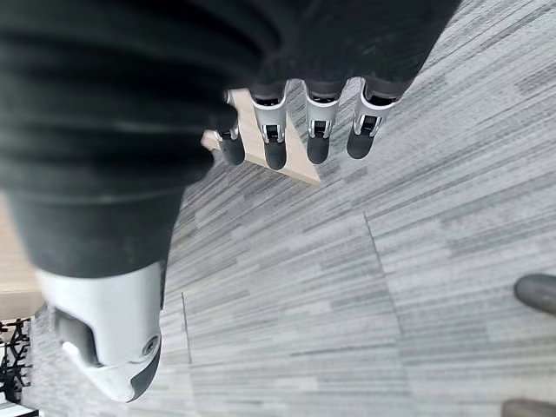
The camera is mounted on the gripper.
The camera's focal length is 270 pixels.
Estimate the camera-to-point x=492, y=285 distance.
Its depth is about 51.1cm.

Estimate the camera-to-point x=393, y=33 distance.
Its depth is about 6.7cm.

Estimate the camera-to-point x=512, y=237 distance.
Its depth is about 49.3cm.

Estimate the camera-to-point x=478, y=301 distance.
Its depth is about 52.3cm.

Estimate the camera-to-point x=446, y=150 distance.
Its depth is about 56.7cm.

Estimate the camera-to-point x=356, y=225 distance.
Its depth is about 68.4cm.

